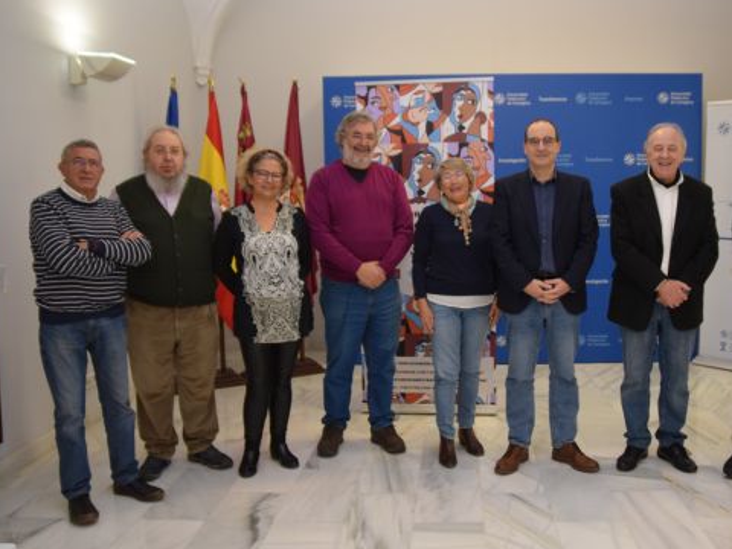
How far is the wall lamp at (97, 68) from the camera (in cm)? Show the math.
Edge pixels: (67, 69), (136, 62)
True span ≈ 37.7 cm
Span in the image = sqrt((136 - 67)^2 + (69 - 62)^2) = 69 px
Focal length ≈ 740 px
Distance = focal length * true span / span in the image = 740 * 37.7 / 69 = 404.3 cm
